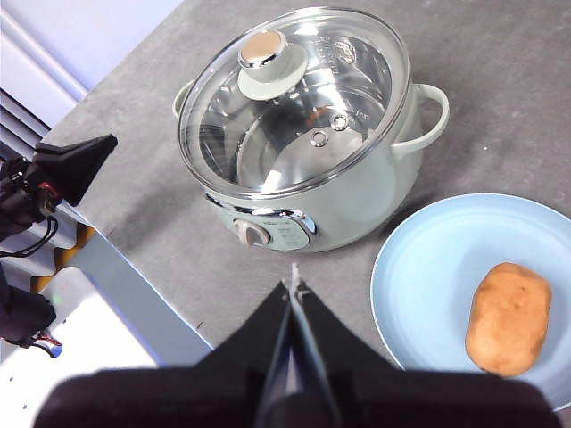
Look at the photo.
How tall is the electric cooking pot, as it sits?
0.193 m

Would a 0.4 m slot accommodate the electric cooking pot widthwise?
yes

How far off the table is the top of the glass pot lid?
0.194 m

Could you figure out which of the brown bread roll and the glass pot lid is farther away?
the glass pot lid

